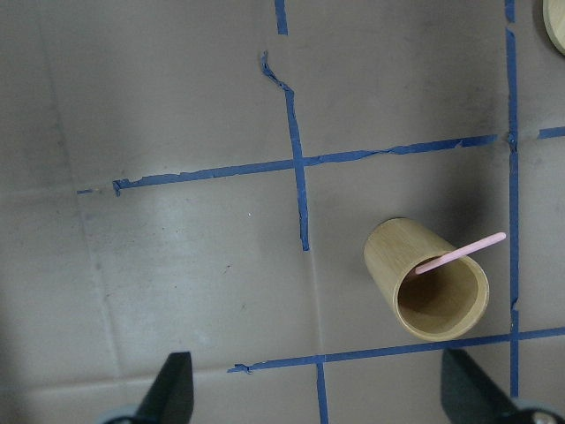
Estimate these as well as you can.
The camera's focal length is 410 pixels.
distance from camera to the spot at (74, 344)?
The distance between the lens and the spot at (74, 344) is 491 mm.

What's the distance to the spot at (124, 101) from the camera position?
The spot at (124, 101) appears at a camera distance of 436 mm.

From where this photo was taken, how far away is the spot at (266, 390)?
The camera's distance to the spot at (266, 390) comes out to 503 mm.

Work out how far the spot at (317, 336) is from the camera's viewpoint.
The spot at (317, 336) lies at roughly 488 mm from the camera.

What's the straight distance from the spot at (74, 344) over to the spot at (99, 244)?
In the real scene, the spot at (74, 344) and the spot at (99, 244) are separated by 133 mm, point to point.

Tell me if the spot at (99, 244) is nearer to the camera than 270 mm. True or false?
false

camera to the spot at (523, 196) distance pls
Looking through the camera, the spot at (523, 196) is about 456 mm away.

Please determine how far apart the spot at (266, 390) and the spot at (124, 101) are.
The spot at (124, 101) lies at a distance from the spot at (266, 390) of about 376 mm.

